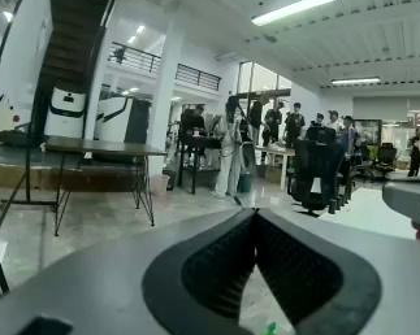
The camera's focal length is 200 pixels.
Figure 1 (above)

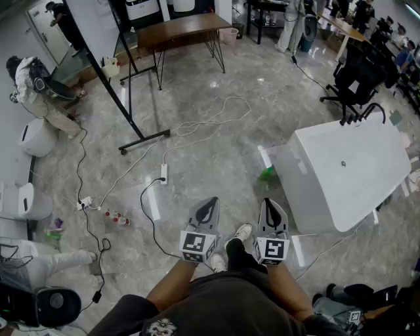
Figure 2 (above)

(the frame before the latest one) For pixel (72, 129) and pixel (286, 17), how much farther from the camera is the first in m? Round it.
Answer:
0.7
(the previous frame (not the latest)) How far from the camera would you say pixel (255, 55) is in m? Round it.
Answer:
3.7
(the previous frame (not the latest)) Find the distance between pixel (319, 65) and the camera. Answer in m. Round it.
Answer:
3.8
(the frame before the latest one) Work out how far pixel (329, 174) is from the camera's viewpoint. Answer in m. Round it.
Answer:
1.8
